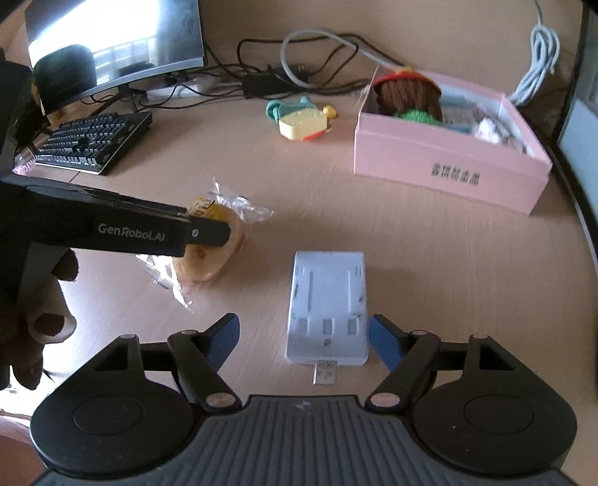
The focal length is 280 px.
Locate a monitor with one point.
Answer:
[112, 45]

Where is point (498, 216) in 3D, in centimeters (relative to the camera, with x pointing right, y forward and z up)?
(19.5, 23.5, 3.7)

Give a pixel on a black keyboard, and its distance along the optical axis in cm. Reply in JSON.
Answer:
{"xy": [89, 144], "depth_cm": 35.6}

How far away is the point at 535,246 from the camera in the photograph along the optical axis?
210mm

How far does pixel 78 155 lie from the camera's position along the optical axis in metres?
0.346

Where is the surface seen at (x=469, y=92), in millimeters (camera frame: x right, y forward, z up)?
(236, 304, 230)

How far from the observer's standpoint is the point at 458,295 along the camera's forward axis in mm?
192

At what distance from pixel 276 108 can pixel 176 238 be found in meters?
0.283

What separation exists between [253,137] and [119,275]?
232mm

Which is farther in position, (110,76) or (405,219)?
(110,76)

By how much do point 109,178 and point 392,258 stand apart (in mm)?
390

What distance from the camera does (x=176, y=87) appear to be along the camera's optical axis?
1.560 feet

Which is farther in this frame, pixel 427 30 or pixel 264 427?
pixel 427 30

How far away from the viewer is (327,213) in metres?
0.249

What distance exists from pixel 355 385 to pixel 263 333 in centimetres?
7.2

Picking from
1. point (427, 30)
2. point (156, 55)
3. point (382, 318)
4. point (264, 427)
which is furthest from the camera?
point (156, 55)

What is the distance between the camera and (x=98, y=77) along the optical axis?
0.405m

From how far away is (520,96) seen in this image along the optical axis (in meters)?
0.288

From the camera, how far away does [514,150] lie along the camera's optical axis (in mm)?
190
